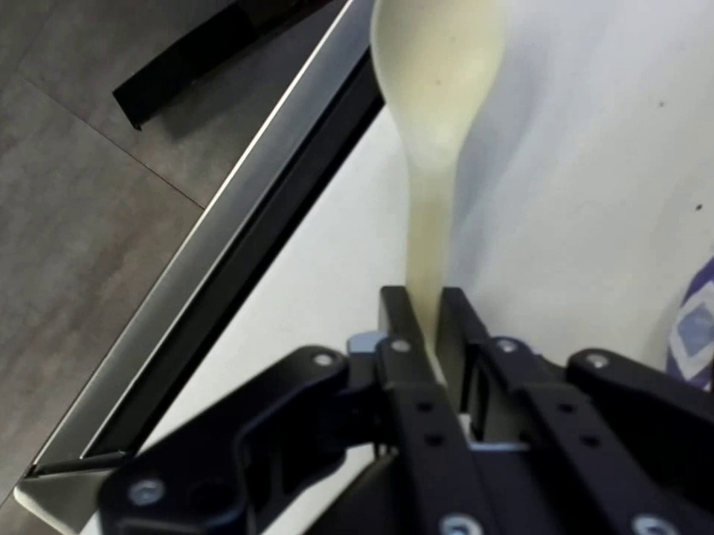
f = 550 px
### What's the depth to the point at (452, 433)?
about 0.092 meters

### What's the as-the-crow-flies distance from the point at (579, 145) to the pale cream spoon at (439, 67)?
about 0.063 meters

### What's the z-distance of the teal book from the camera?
can't see any teal book

